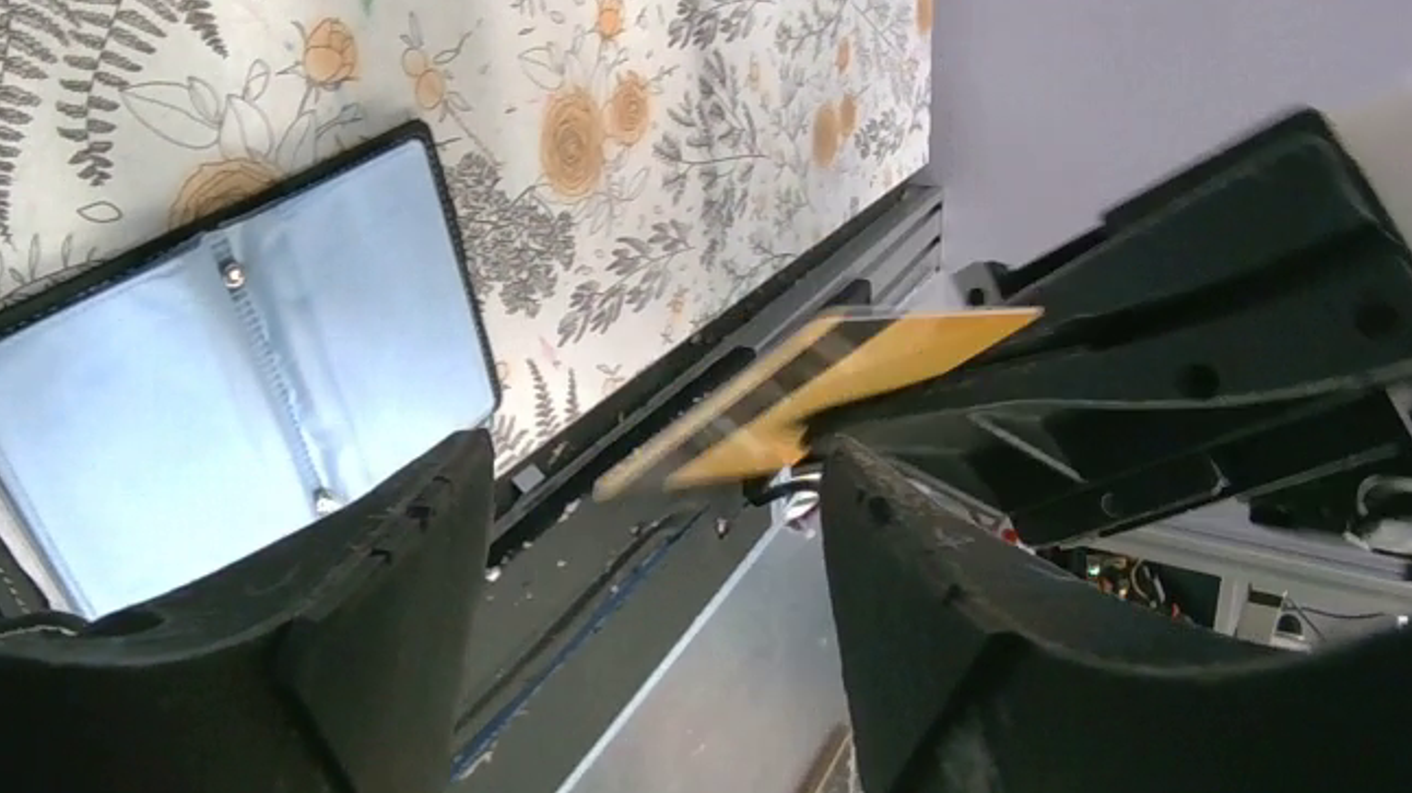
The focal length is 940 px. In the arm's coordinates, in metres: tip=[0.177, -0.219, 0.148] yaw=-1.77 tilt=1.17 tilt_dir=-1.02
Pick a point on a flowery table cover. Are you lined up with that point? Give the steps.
Flowery table cover: pixel (97, 1)
Where the gripper would land if lowered straight down: (149, 350)
Offset right in the picture ≈ -0.001 m
Offset up in the picture ≈ 0.077 m
Picture right, in the arm's axes = (cos(yaw), sin(yaw)) = (cos(-1.77), sin(-1.77)) = (-0.198, -0.980)
Picture up, in the arm's axes = (-sin(yaw), cos(yaw)) = (0.980, -0.198)
Move = offset right × picture right + offset up × picture up = -0.001 × (-0.198, -0.980) + 0.077 × (0.980, -0.198) = (0.076, -0.014) m
New position = tip + move = (0.177, -0.219) + (0.076, -0.014) = (0.253, -0.233) m
Distance to move = √(0.076² + (-0.014)²) = 0.077 m
Lined up (within 0.02 m)? 0.077 ≥ 0.02, so no
